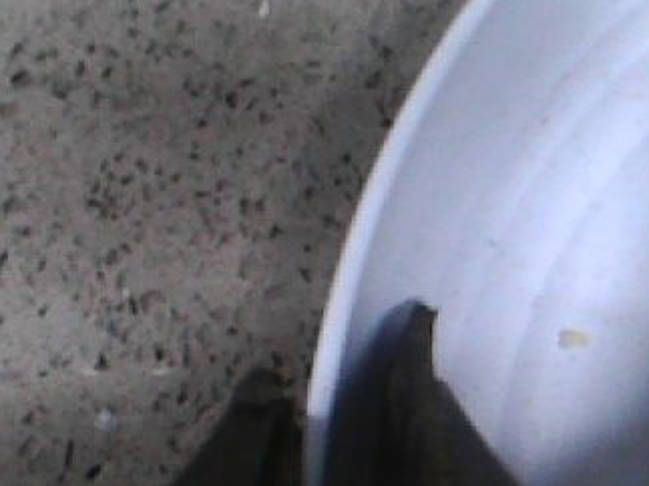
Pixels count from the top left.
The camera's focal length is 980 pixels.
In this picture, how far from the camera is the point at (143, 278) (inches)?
5.4 inches
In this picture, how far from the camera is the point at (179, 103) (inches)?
5.5 inches
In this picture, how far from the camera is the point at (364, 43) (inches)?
5.6 inches
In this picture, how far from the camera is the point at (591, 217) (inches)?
5.6 inches
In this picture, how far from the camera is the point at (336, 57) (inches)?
5.6 inches
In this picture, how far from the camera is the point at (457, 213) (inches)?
5.2 inches
